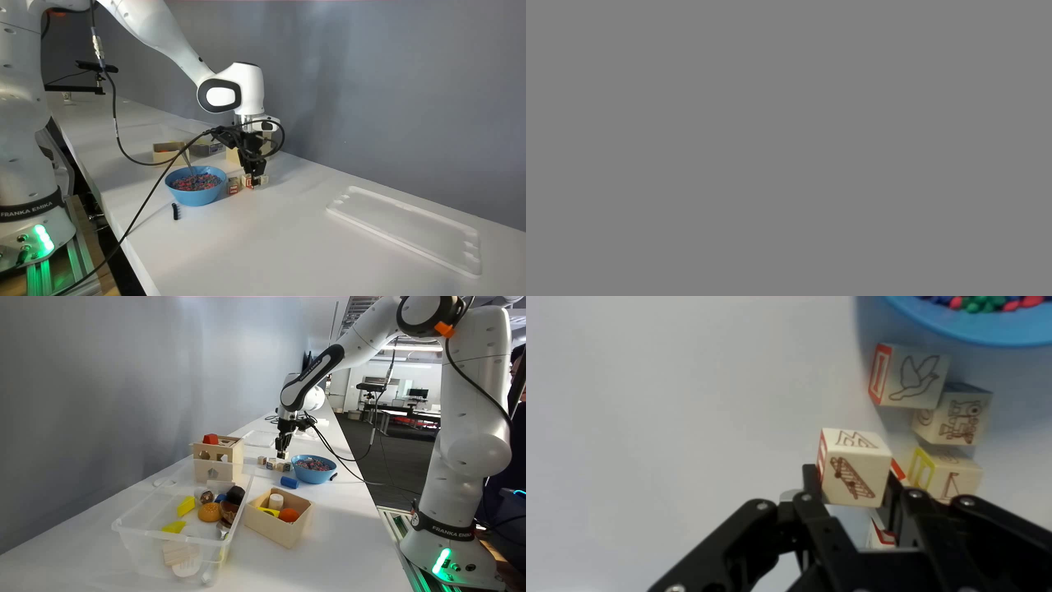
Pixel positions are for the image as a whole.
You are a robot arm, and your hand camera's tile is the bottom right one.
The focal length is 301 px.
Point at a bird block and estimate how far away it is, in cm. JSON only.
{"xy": [914, 378], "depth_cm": 15.3}
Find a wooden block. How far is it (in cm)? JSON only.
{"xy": [854, 476], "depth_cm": 14.1}
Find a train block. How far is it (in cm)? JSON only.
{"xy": [955, 415], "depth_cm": 16.2}
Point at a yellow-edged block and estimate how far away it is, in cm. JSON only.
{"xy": [949, 472], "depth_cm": 17.6}
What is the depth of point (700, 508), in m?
0.224
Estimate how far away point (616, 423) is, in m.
0.195
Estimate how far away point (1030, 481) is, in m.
0.213
